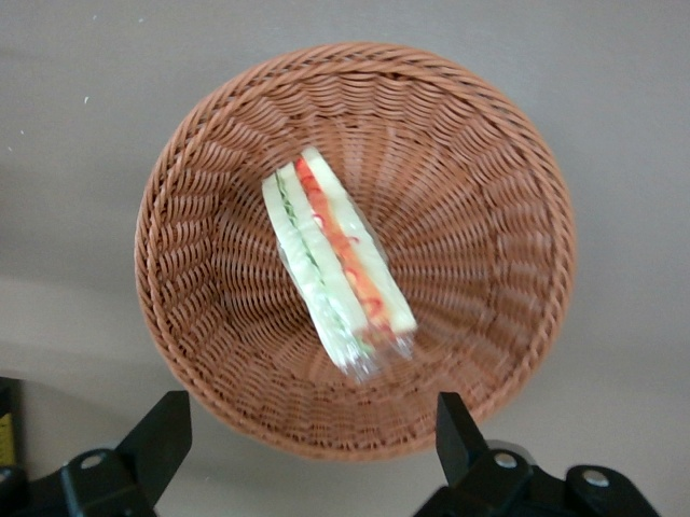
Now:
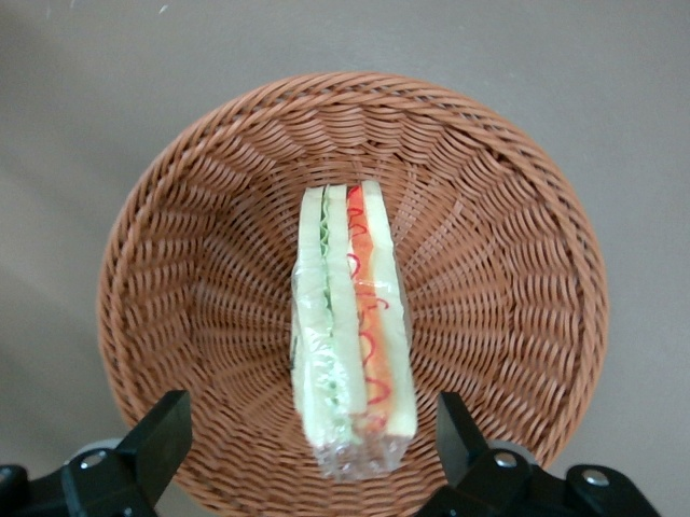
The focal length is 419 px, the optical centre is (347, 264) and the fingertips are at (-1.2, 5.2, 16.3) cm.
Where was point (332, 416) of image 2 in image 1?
[343, 339]
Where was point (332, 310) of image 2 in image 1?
[316, 264]
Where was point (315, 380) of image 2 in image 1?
[321, 319]
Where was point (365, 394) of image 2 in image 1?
[363, 313]
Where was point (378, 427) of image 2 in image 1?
[383, 332]
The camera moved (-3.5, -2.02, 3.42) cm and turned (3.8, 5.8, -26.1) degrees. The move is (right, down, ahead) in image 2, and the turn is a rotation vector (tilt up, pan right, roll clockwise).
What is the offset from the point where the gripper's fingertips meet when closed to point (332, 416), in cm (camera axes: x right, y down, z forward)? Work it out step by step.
Match in image 1: (343, 339)
Lens distortion: small
Corrected for the turn = (343, 339) rotated by (-3.8, -5.8, 26.1) degrees = (262, 349)
Disparity in x = 262 − 332 = -70 px
Pixels from centre = 262 − 347 = -85 px
Depth = (focal length × move right − pixels from centre × move ahead) ÷ disparity = (419 × (-3.5) − (-85) × 3.42) ÷ (-70) = (-1466.5 − (-290.7)) ÷ (-70) = -1175.8 ÷ (-70) = 16.8 cm
Right of the camera = (x − centre x) × depth ÷ focal length = (332 − 347) × 16.8 ÷ 419 = -0.6 cm
Down from the camera = (y − centre y) × depth ÷ focal length = (416 − 264) × 16.8 ÷ 419 = 6.1 cm
From the fingertips = (right, down, depth) − fingertips = (-0.6, 6.1, 16.8) − (-1.2, 5.2, 16.3) = (0.6, 0.9, 0.5) cm
Would the fingertips close on that exact spot? maybe
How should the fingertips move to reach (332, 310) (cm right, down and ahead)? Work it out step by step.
Match in image 1: (316, 264)
Lens distortion: small
Corrected for the turn = (316, 264) rotated by (-3.8, -5.8, 26.1) degrees = (271, 268)
Disparity in x = 271 − 332 = -61 px
Pixels from centre = 271 − 347 = -76 px
Depth = (focal length × move right − pixels from centre × move ahead) ÷ disparity = (419 × (-3.5) − (-76) × 3.42) ÷ (-61) = (-1466.5 − (-259.92)) ÷ (-61) = -1206.58 ÷ (-61) = 19.8 cm
Right of the camera = (x − centre x) × depth ÷ focal length = (332 − 347) × 19.8 ÷ 419 = -0.7 cm
Down from the camera = (y − centre y) × depth ÷ focal length = (310 − 264) × 19.8 ÷ 419 = 2.2 cm
From the fingertips = (right, down, depth) − fingertips = (-0.7, 2.2, 19.8) − (-1.2, 5.2, 16.3) = (0.5, -3.0, 3.5) cm
Would the fingertips close on that exact spot? no
